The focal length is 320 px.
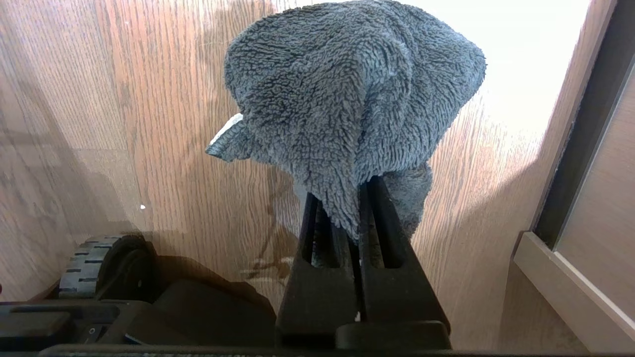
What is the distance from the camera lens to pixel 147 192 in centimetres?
49.6

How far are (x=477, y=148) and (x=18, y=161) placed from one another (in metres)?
0.692

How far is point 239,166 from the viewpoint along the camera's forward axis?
1.567ft

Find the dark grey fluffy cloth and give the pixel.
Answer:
(347, 94)

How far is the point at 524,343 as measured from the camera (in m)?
0.566

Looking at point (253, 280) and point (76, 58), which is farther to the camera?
point (253, 280)

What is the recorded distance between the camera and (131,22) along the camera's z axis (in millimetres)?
400

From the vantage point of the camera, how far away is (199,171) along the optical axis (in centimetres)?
48.1

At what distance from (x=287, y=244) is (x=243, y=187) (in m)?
0.125

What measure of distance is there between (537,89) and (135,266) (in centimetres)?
64.0

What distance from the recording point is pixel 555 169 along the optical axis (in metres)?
0.476

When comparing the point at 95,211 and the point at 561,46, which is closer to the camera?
the point at 561,46

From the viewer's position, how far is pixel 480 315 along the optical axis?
608 millimetres

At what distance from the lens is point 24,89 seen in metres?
0.435

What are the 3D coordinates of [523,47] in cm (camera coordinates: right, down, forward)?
(28.0, -17.1, 41.5)

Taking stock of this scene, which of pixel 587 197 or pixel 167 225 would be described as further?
pixel 167 225

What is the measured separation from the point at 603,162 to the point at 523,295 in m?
0.283

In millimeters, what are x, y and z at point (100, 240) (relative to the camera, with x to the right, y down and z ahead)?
(-309, 93, 458)
